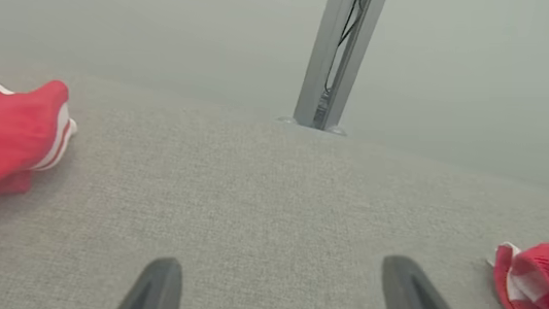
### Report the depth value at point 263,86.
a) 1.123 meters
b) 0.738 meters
b)

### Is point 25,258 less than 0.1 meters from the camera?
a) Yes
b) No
b)

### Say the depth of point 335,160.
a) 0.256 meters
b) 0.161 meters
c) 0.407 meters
c)

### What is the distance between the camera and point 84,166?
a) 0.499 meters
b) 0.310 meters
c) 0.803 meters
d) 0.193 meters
b)

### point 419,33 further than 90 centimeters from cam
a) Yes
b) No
b)

